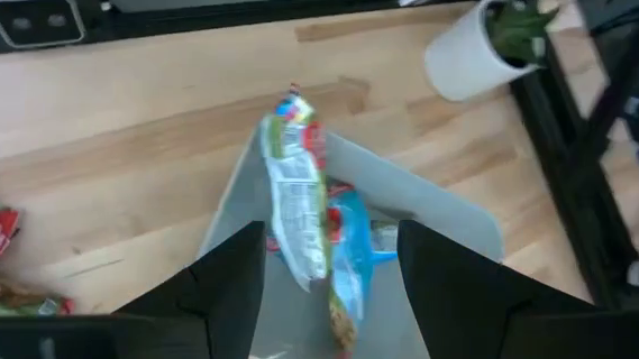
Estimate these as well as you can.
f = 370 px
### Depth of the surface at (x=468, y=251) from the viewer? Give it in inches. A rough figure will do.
3in

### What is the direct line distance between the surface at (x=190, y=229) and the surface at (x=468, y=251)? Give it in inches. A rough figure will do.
8in

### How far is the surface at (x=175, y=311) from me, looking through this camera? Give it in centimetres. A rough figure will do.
6cm

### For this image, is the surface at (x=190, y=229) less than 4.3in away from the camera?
No

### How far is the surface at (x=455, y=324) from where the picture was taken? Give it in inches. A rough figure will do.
3in

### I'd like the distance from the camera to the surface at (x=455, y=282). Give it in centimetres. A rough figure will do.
8cm

